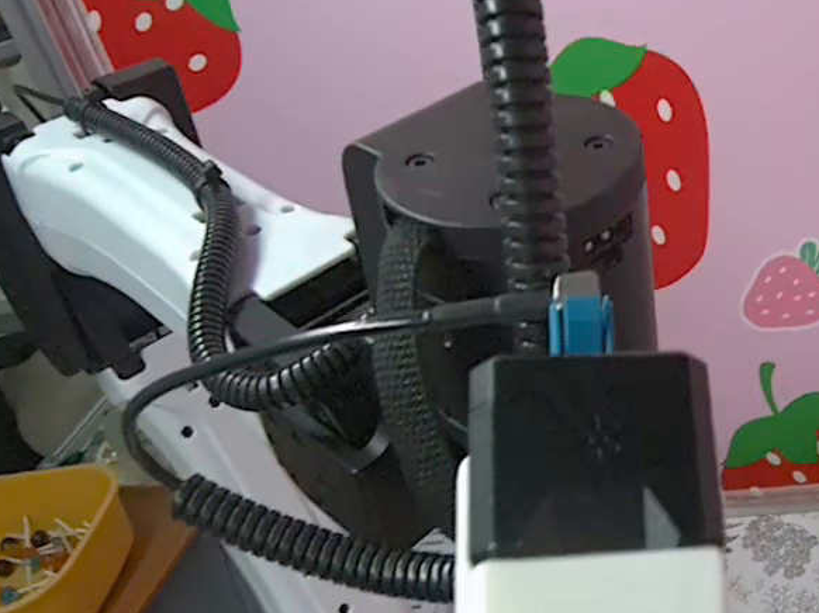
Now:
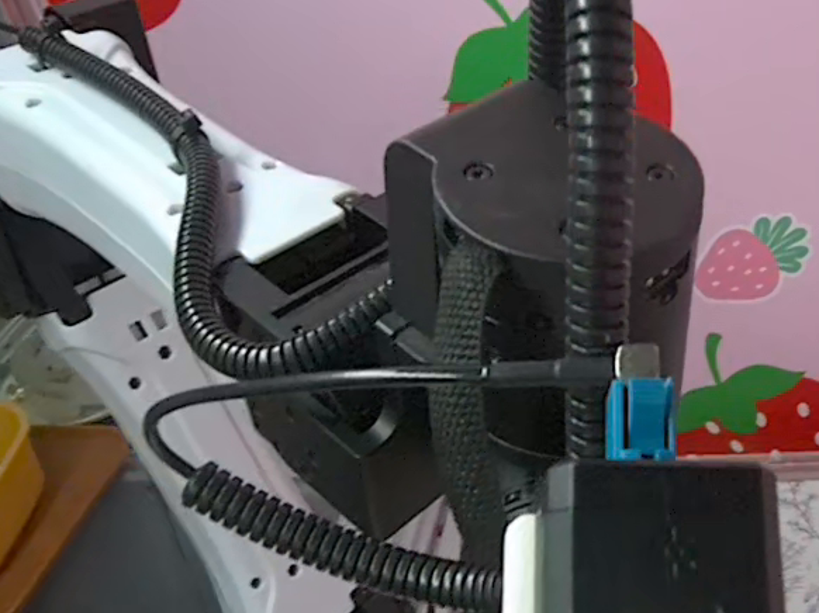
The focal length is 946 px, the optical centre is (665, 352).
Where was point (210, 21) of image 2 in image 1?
[263, 92]
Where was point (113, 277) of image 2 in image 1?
[160, 331]
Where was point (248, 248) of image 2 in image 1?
[262, 286]
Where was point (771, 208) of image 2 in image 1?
[816, 232]
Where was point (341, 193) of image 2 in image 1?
[345, 229]
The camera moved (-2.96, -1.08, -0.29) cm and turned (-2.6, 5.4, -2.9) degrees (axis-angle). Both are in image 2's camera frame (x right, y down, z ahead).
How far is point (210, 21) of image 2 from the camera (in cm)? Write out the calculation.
Same point in image 1: (263, 92)
Lens distortion: small, but non-square pixels can throw off triangulation
Depth by eye ≈ 65.5 cm
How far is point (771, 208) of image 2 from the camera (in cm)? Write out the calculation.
Same point in image 1: (816, 232)
Lens distortion: small, but non-square pixels can throw off triangulation
Depth by eye ≈ 72.1 cm
